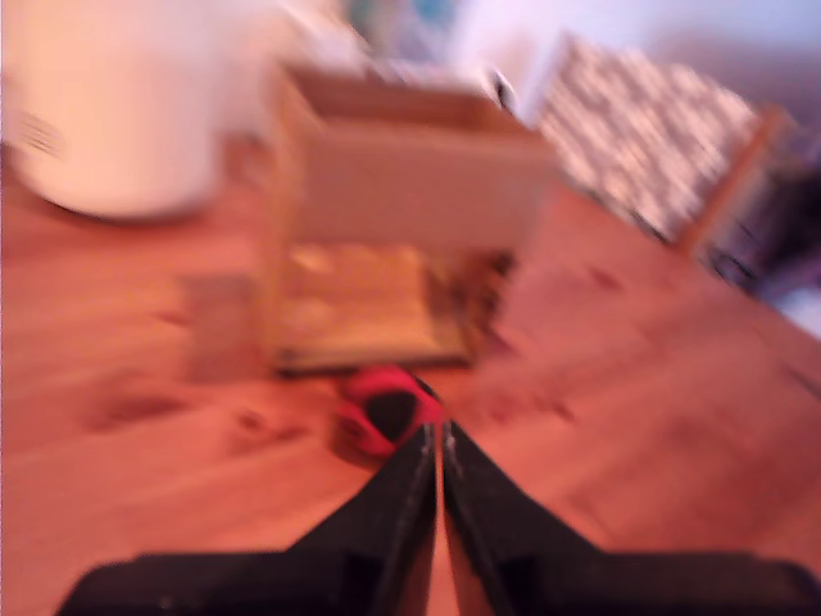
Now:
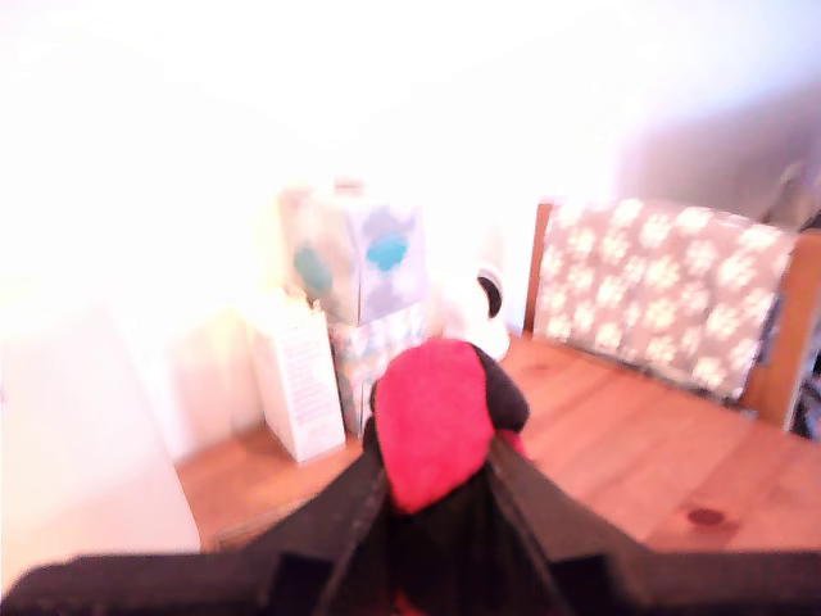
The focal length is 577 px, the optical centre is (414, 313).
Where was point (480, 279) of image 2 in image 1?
[497, 86]
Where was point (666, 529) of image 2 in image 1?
[575, 273]
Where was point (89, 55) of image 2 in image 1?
out of view
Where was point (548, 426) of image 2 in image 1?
hidden
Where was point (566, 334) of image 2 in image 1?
hidden
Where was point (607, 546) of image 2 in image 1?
on the gripper
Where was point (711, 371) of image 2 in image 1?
[651, 210]
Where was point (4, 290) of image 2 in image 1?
out of view
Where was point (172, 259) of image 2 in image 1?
out of view
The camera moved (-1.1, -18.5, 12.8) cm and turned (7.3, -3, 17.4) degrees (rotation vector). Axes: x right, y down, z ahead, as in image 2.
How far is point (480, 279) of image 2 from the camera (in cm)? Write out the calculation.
Match in image 1: (497, 86)
Lens distortion: small
Without the rotation = (497, 86) rotated by (-7.3, 3, -17.4) degrees = (465, 147)
Disparity in y = 147 - 279 = -132 px
Pixels from centre = 147 - 313 = -166 px
Depth = (focal length * move down - pixels from centre * move ahead) / disparity = (577 * (-18.5) - (-166) * 12.8) / (-132) = (-10674.5 - (-2124.8)) / (-132) = -8549.7 / (-132) = 64.8 cm
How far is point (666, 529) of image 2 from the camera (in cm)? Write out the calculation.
Match in image 1: (575, 273)
Lens distortion: small
Without the rotation = (575, 273) rotated by (-7.3, 3, -17.4) degrees = (598, 294)
Disparity in y = 294 - 529 = -235 px
Pixels from centre = 294 - 313 = -19 px
Depth = (focal length * move down - pixels from centre * move ahead) / disparity = (577 * (-18.5) - (-19) * 12.8) / (-235) = (-10674.5 - (-243.2)) / (-235) = -10431.3 / (-235) = 44.4 cm
